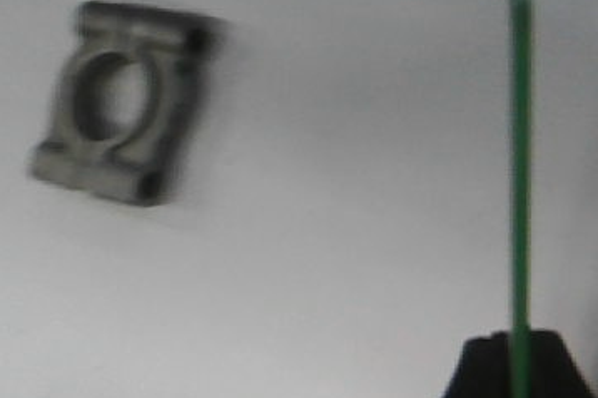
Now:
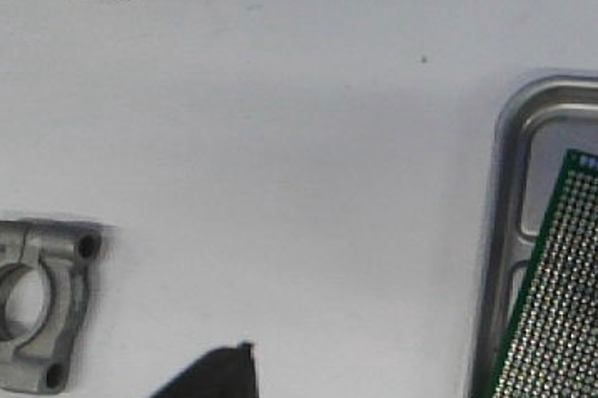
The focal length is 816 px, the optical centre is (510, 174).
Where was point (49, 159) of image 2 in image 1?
out of view
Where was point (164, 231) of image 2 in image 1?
[283, 33]
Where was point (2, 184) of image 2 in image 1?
out of view
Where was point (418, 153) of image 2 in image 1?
out of view
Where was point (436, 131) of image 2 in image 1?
out of view
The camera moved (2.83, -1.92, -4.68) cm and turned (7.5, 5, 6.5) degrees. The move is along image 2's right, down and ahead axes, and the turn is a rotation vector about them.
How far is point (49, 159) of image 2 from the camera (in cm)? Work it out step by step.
In image 1: out of view, so can't triangulate
Depth by eye ≈ 28.0 cm
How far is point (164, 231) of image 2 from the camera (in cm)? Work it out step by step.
In image 1: (283, 33)
Lens distortion: small
With the camera's turn undone = (283, 33) rotated by (-7.5, -5, -6.5) degrees = (199, 170)
Parallax in y = 170 - 231 = -61 px
Pixels from centre = 170 - 174 = -4 px
Depth = (focal length * move down - pixels from centre * move ahead) / parallax = (816 * (-1.92) - (-4) * (-4.68)) / (-61) = (-1566.72 - 18.72) / (-61) = -1585.44 / (-61) = 26.0 cm
